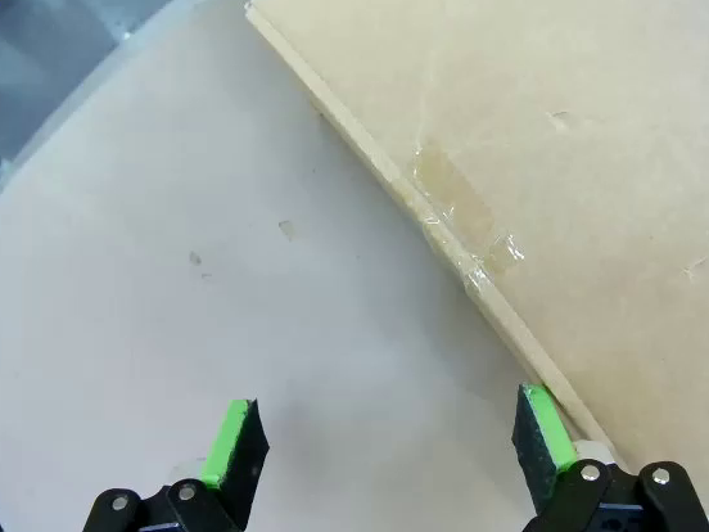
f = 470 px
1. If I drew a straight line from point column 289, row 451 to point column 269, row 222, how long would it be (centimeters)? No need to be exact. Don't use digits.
Thirteen centimetres
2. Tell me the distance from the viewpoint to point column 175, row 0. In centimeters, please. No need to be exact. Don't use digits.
One hundred thirty-eight centimetres
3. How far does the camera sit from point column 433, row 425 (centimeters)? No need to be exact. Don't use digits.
Twenty-three centimetres
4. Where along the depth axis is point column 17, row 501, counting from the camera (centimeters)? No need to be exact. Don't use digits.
Twenty-eight centimetres
